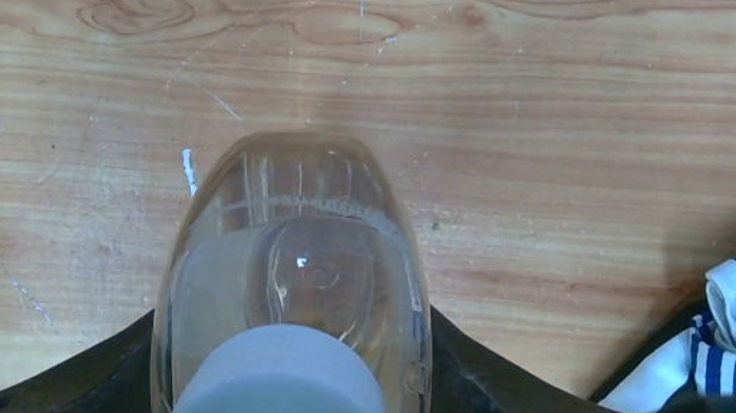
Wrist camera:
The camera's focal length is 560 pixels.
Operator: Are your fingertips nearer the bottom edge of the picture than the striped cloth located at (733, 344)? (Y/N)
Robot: N.
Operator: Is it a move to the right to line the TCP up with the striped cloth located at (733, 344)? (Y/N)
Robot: Y.
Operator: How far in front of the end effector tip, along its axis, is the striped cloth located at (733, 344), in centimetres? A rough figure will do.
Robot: 3 centimetres in the pointing direction.
